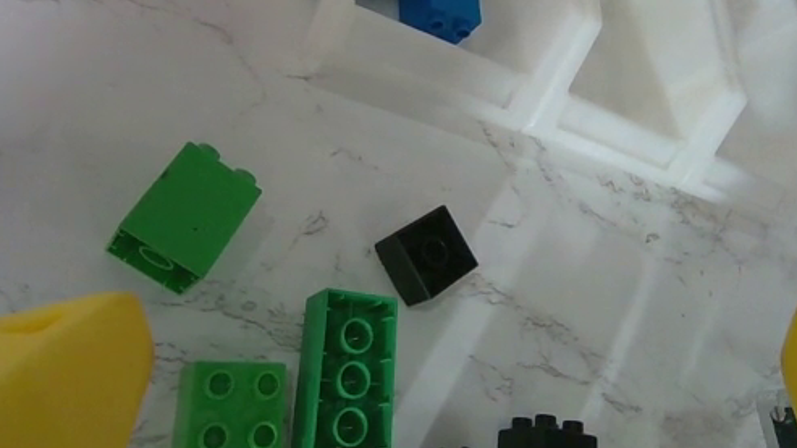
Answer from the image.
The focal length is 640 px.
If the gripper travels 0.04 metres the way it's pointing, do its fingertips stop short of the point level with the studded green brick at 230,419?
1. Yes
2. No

1.

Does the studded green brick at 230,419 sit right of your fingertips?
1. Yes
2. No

2.

